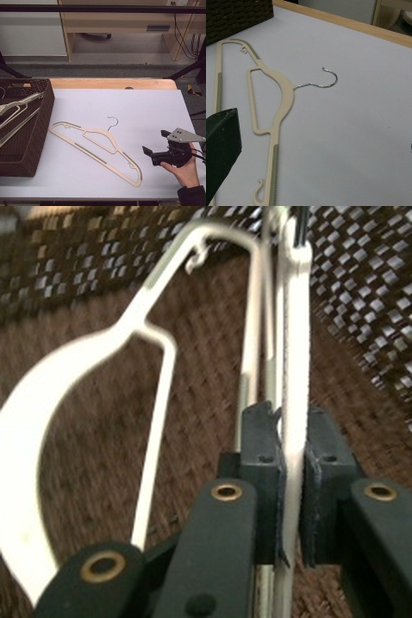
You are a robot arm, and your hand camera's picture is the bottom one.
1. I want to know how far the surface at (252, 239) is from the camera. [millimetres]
about 302 millimeters
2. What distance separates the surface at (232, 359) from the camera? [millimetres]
about 262 millimeters
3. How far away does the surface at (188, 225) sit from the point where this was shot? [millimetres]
about 276 millimeters
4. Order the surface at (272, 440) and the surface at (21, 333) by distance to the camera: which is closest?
the surface at (272, 440)
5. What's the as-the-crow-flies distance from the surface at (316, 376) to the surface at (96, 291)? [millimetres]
about 176 millimeters
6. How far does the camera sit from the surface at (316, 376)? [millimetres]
about 253 millimeters
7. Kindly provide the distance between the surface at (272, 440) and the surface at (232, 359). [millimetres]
about 178 millimeters
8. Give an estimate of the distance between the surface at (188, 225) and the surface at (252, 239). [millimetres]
about 58 millimeters
